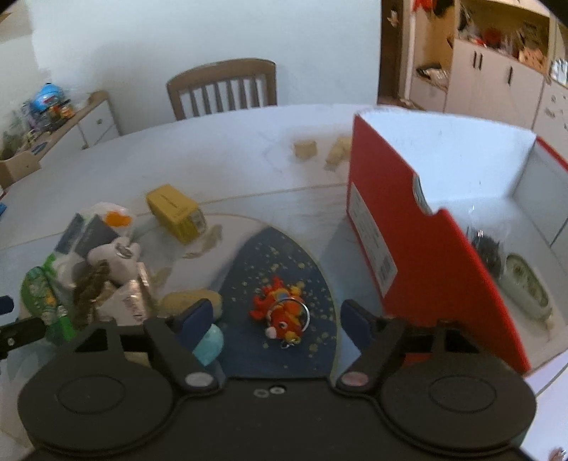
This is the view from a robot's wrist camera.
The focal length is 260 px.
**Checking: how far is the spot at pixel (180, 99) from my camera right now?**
The camera is 92.8 cm from the spot at pixel (180, 99).

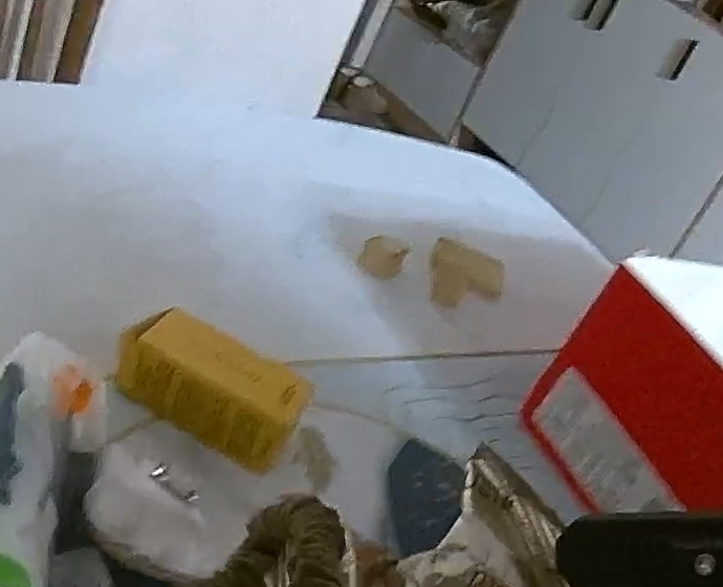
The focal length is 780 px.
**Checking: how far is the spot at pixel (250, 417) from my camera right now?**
The camera is 30.3 cm from the spot at pixel (250, 417).

